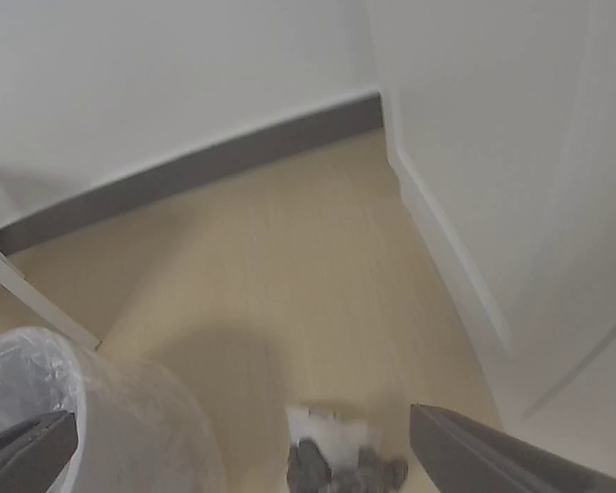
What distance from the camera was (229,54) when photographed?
0.583 m

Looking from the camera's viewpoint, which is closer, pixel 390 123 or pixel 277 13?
pixel 390 123

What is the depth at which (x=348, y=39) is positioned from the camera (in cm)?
60.7

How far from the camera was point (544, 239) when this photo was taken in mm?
202

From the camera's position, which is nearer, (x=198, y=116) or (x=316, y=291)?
(x=316, y=291)

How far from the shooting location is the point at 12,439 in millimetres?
56

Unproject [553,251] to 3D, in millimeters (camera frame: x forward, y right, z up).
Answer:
(195, 143, -4)

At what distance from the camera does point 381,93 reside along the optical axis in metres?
0.464

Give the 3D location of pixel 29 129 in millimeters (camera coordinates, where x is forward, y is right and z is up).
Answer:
(576, -555, 239)

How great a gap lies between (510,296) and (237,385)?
0.354 m

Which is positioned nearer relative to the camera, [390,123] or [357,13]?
[390,123]

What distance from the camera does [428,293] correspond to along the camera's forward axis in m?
0.503

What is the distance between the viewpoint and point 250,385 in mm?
468

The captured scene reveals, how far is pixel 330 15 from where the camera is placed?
56.8 centimetres

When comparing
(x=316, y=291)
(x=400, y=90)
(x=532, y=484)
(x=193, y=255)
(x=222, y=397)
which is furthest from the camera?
(x=193, y=255)

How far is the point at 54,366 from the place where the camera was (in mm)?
268

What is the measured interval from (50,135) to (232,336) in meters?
0.548

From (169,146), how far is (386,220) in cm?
44.7

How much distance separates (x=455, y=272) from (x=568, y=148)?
10.12 inches

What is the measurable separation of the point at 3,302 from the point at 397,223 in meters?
0.885

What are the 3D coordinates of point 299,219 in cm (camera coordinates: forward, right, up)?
(64.5, -1.4, 4.8)

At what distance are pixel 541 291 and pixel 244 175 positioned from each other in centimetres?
64.5

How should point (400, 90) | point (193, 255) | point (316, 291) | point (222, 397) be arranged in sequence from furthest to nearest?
point (193, 255) → point (316, 291) → point (222, 397) → point (400, 90)
